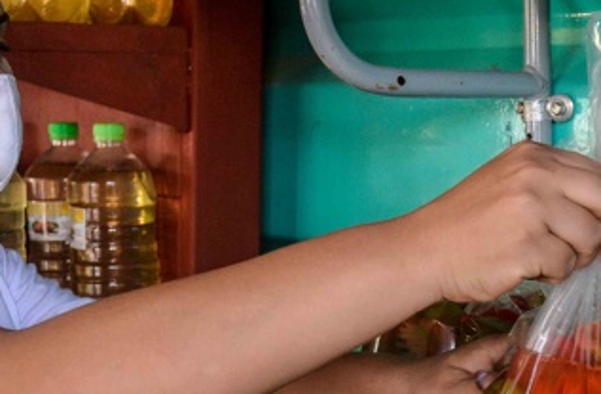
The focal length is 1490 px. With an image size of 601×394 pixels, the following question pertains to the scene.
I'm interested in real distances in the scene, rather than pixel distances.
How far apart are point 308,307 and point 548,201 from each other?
0.16m

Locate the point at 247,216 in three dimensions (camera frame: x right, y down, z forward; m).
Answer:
(-0.07, 0.03, 1.96)

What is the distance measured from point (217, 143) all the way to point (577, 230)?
1.08 m

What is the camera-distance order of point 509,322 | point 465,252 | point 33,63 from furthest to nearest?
point 33,63
point 509,322
point 465,252

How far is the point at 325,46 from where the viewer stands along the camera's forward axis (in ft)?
4.45

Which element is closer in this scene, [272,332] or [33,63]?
[272,332]

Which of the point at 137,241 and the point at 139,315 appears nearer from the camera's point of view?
the point at 139,315

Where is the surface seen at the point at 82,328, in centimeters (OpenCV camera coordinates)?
(-14, 9, 98)

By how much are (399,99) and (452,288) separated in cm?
91

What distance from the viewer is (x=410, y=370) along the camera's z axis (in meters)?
1.30

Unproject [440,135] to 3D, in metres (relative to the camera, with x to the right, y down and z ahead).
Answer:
(0.16, -0.07, 1.72)

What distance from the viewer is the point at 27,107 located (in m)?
2.08

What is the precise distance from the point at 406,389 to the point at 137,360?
396 millimetres

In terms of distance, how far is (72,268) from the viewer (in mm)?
2013

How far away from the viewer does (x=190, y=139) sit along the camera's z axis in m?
1.93

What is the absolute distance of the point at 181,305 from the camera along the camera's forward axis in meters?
0.96

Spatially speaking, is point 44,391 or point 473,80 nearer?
point 44,391

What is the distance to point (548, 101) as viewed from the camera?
1.49 metres

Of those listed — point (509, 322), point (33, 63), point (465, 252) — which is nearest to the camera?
point (465, 252)

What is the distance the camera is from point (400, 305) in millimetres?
917

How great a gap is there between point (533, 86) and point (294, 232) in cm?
63

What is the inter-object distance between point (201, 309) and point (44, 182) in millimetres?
1140

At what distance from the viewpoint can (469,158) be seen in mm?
1671
